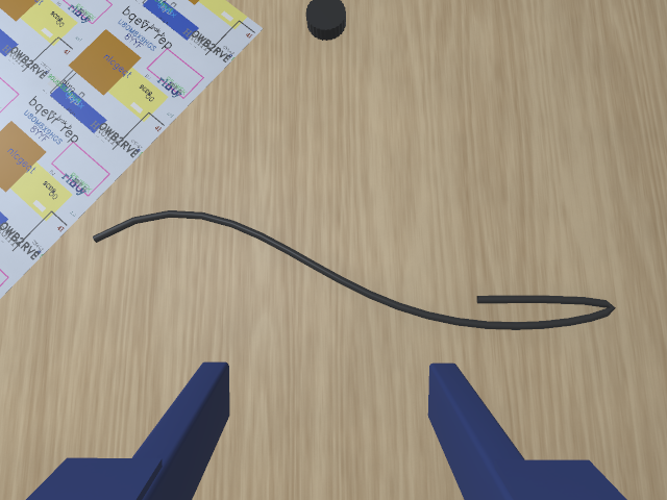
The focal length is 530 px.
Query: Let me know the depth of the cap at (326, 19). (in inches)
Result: 15.7
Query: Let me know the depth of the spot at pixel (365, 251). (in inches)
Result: 14.7
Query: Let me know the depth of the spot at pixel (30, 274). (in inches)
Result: 14.9
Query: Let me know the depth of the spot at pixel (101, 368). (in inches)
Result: 14.3
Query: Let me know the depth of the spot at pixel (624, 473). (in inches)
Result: 13.3
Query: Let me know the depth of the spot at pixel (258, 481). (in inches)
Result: 13.5
